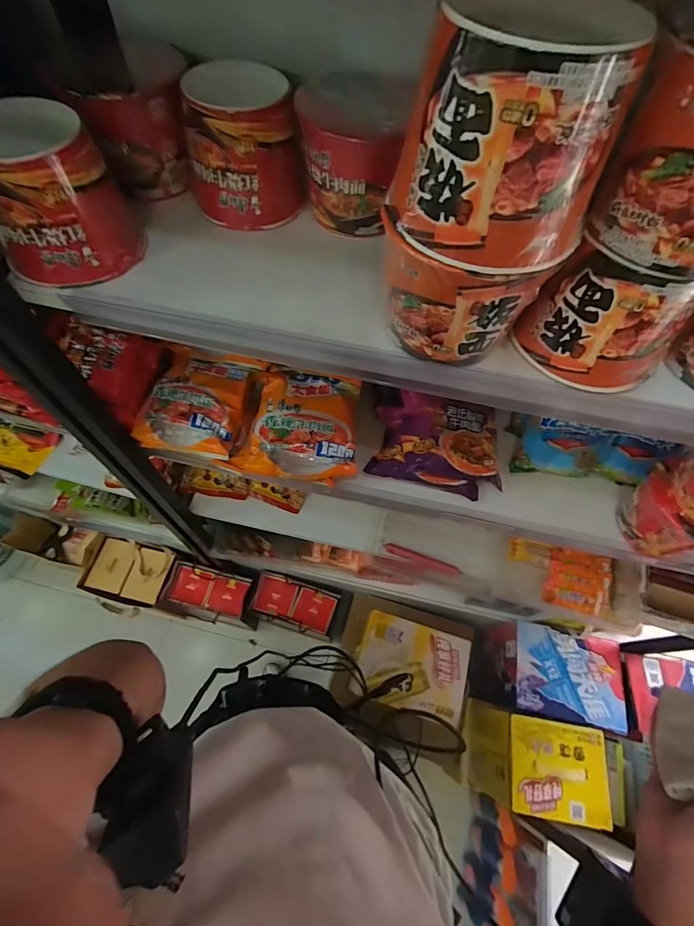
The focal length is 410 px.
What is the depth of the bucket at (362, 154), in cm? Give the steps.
Endpoints: (354, 70), (354, 237)
Real span ~ 17.6 cm
Apparent span = 237 - 70 = 167 px
Distance from the camera = focal length * real span / apparent span = 410 * 17.6 / 167 = 43.2 cm
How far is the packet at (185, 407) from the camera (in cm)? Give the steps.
Endpoints: (147, 397), (244, 420)
Real span ~ 15.6 cm
Apparent span = sqrt((244 - 147)**2 + (420 - 397)**2) = 100 px
Distance from the camera = focal length * real span / apparent span = 410 * 15.6 / 100 = 64.0 cm
